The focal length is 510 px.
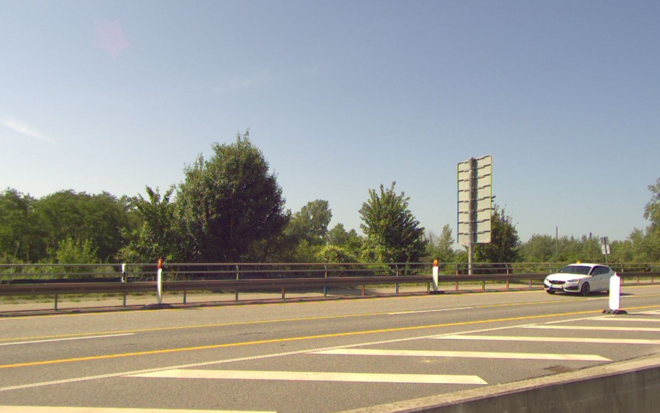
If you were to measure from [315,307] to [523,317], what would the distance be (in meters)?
6.00

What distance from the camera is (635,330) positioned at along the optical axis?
13030 mm

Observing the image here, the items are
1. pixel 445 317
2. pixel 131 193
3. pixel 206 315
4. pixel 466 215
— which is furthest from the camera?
pixel 466 215

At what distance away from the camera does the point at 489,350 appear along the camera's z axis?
979 cm

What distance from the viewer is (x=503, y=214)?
3775 cm

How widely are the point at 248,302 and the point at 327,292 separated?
15.7ft

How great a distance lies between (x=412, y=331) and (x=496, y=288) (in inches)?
589

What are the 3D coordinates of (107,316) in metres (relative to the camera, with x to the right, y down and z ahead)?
(-5.71, 2.69, 12.64)

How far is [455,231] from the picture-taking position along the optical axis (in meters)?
34.4

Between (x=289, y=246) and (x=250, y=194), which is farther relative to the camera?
(x=289, y=246)

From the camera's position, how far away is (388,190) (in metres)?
33.5

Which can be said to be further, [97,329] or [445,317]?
[445,317]

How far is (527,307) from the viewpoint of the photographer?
17.6m

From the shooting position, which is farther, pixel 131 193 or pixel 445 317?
pixel 131 193

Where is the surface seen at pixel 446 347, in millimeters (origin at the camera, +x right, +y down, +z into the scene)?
(2229, 2611, 9922)

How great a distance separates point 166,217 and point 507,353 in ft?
55.9

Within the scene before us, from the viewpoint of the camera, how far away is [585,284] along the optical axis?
982 inches

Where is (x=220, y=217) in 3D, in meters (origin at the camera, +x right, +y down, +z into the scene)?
(-5.32, 0.50, 24.74)

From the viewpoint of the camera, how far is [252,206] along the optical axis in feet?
75.8

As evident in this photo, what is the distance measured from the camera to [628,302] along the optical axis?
20.4 meters

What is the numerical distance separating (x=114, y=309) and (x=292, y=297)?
6.79 m

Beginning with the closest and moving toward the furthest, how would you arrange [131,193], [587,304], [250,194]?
[587,304] < [131,193] < [250,194]

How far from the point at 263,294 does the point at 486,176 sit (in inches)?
728
